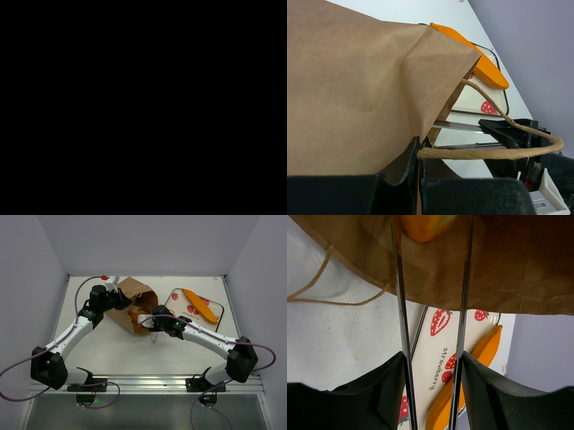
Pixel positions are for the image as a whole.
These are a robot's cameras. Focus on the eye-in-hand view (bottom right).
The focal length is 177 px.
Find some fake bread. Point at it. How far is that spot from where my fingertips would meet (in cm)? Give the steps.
Where the fingertips would meet: at (432, 346), depth ≈ 14.9 cm
Fake bread: at (426, 225), depth ≈ 17.8 cm
Forward = object depth − fingertip depth = 17.8 − 14.9 = 2.9 cm
Right of the fingertips ≈ -0.6 cm
Down from the fingertips ≈ -12.0 cm
Straight-line distance = √(forward² + right² + down²) = √(2.9² + (-0.6)² + (-12.0)²) = 12.4 cm
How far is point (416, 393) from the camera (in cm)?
38.0
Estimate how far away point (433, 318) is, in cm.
32.9
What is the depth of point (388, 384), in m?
0.09
